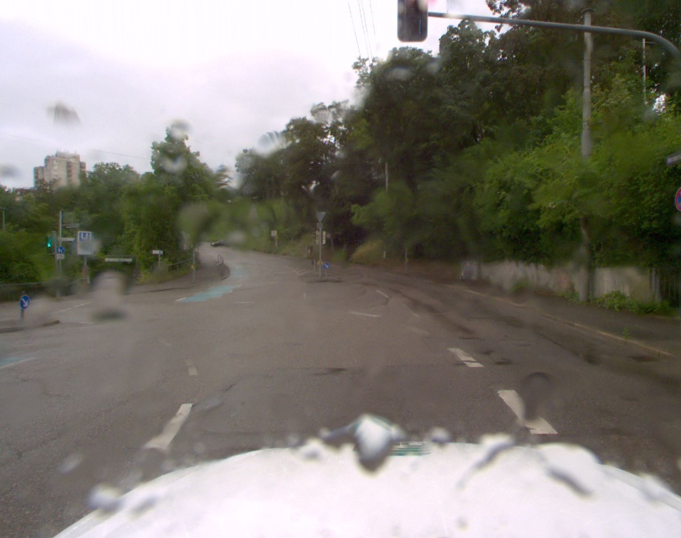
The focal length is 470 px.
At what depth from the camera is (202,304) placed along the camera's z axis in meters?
18.0

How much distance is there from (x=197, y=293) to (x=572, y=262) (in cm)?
1736

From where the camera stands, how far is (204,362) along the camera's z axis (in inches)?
307

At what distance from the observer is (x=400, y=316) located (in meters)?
12.5

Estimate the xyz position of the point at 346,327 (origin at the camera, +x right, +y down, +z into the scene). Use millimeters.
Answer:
(198, 1370, 11141)

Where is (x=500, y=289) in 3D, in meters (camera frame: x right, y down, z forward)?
(6.99, 0.88, 19.61)

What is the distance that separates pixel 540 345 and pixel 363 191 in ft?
153

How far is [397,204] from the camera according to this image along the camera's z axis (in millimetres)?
35503

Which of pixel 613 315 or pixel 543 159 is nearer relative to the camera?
pixel 613 315

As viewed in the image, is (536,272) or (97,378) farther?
(536,272)

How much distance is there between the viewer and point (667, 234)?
11.4m

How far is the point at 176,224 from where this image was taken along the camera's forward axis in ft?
116

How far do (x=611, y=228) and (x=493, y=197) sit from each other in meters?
7.64

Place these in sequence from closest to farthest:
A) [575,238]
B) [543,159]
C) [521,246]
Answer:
[575,238]
[543,159]
[521,246]

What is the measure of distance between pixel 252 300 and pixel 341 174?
43.3 metres

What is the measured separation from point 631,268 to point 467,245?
565 inches

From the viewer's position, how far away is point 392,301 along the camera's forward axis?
1725 centimetres

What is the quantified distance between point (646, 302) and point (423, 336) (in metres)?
6.51

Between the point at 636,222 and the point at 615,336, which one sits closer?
the point at 615,336

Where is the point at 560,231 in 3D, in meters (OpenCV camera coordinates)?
(8.12, -1.38, 16.43)

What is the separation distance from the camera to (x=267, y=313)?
1460 centimetres

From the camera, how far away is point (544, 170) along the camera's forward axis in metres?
17.8

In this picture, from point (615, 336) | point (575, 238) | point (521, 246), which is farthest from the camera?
point (521, 246)
